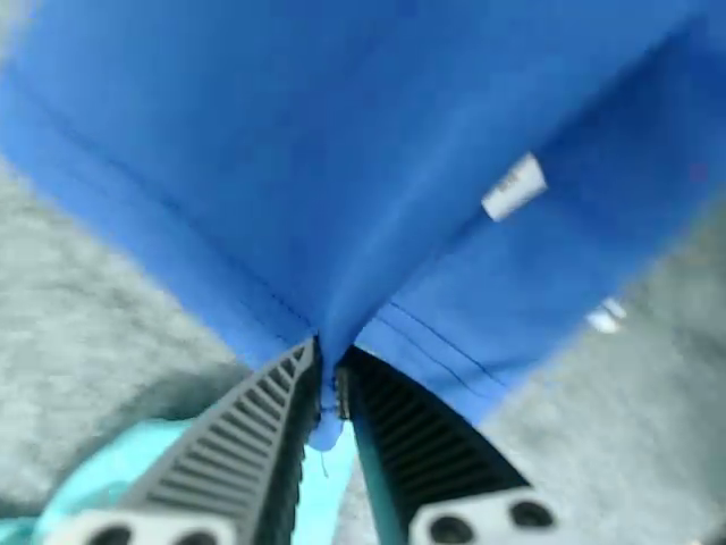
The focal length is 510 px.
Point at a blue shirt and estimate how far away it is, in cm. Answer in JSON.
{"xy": [374, 149], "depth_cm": 13.4}
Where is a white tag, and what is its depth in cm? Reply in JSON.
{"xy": [513, 187], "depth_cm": 13.6}
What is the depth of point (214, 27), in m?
0.133
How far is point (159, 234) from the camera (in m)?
0.155
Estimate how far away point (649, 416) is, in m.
0.167
